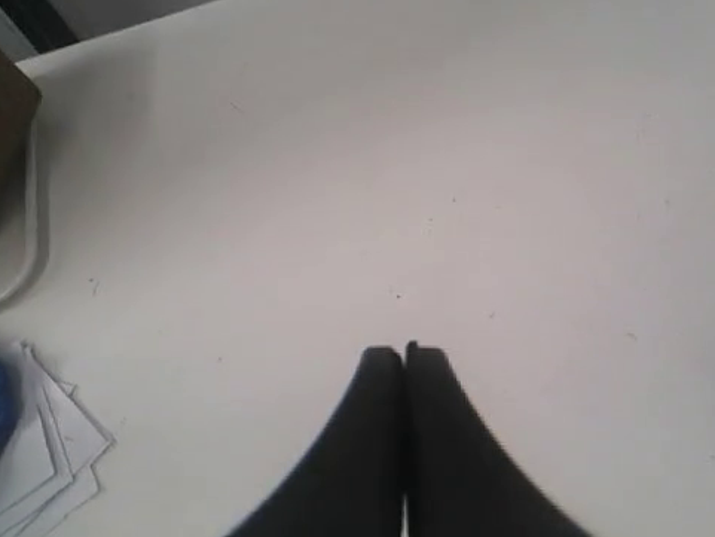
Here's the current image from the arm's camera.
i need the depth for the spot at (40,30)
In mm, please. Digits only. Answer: 1060
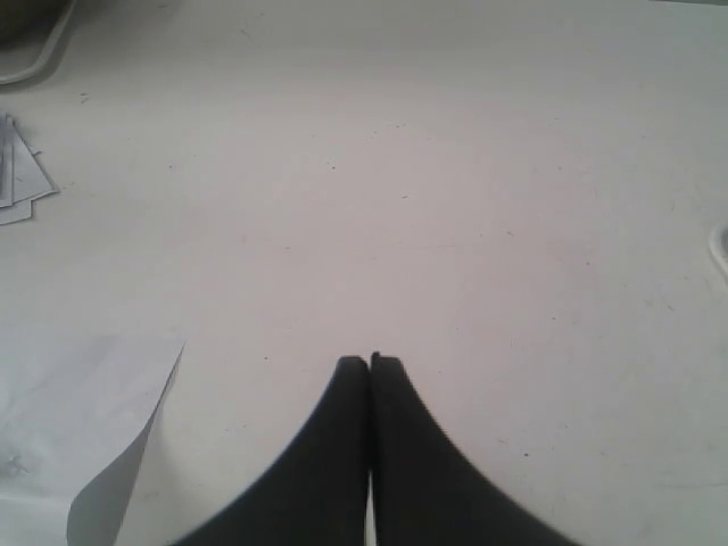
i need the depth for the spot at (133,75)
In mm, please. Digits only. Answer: 466
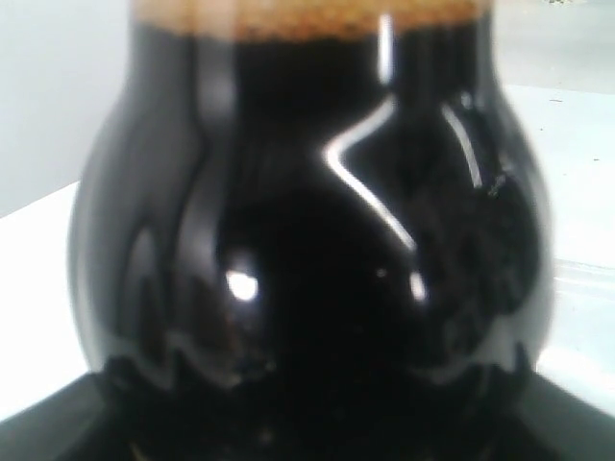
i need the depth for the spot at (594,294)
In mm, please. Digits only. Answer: 281
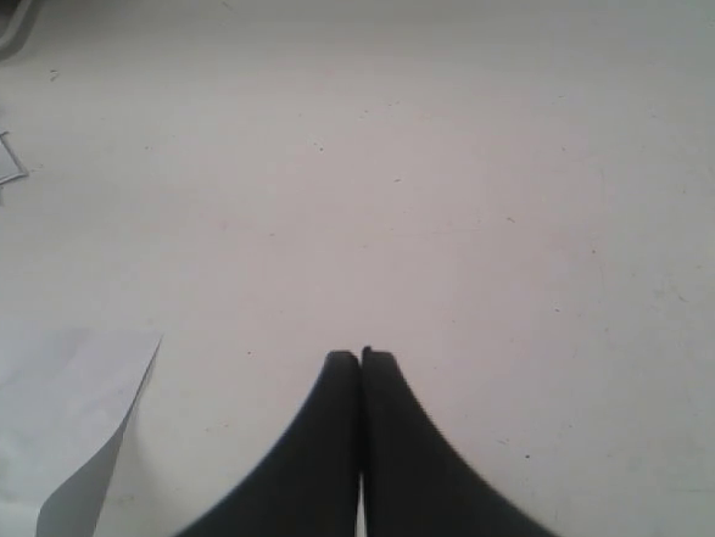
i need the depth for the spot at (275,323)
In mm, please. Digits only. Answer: 286
